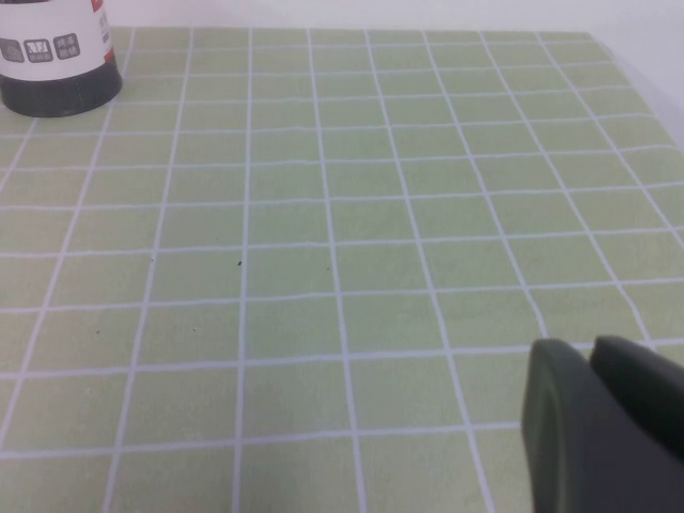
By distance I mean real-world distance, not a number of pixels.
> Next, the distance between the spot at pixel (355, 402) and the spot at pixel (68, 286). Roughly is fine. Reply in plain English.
16 cm
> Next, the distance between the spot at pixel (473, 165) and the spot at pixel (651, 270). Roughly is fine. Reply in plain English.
13 cm
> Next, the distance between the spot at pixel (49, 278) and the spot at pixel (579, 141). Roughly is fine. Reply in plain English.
35 cm
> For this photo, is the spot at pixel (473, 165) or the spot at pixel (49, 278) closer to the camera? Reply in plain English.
It looks like the spot at pixel (49, 278) is nearer.
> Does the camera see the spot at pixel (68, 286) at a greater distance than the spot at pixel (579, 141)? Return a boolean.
false
